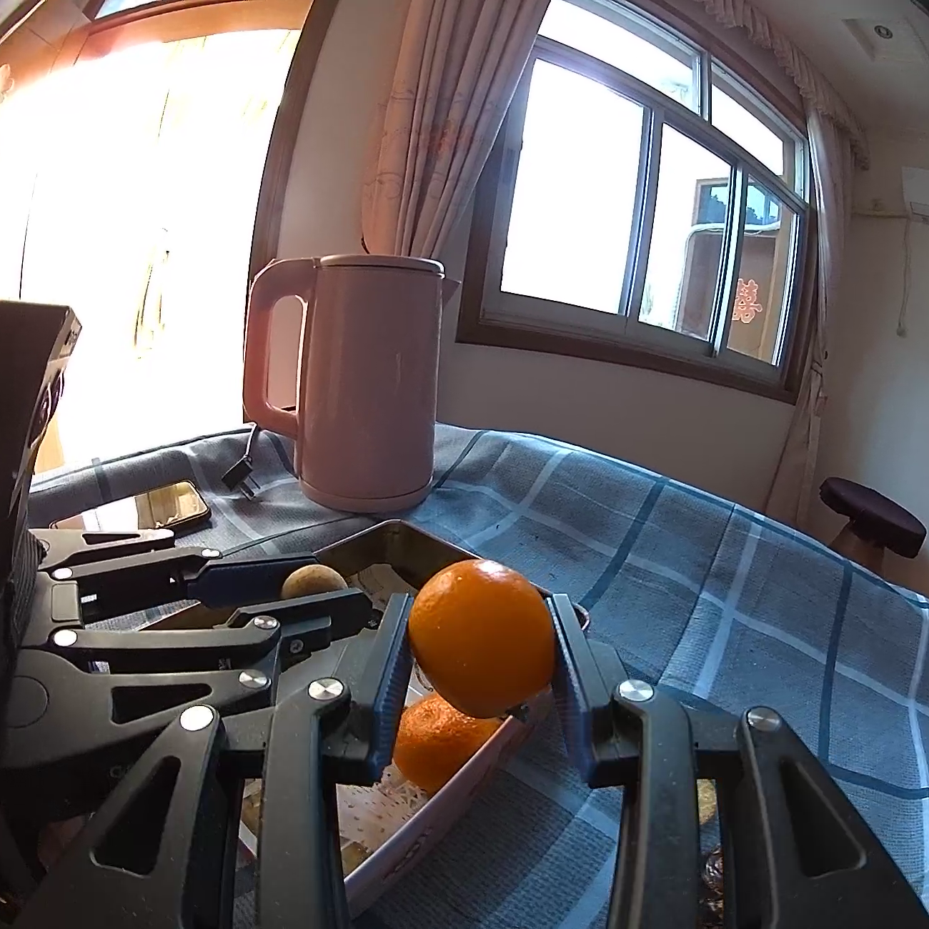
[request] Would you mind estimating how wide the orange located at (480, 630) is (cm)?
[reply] 3cm
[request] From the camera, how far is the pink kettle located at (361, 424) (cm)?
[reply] 37cm
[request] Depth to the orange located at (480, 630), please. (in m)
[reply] 0.09m
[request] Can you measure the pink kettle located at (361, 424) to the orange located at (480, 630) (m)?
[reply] 0.31m
